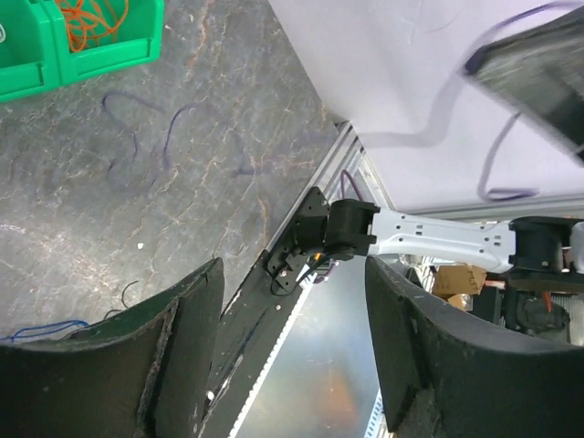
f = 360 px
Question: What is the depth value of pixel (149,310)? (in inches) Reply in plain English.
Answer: Close to 3.5 in.

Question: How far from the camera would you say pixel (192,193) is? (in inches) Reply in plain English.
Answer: The camera is 18.8 in from pixel (192,193).

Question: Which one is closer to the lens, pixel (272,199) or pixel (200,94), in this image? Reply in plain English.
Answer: Should be pixel (200,94).

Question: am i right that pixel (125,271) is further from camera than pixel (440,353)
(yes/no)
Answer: Yes

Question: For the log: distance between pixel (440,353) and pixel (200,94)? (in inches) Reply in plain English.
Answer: It's about 19.7 in.

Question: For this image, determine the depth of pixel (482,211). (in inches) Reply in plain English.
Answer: Depth: 31.3 in.

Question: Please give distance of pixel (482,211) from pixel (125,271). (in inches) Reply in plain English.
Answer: Estimated: 28.6 in.

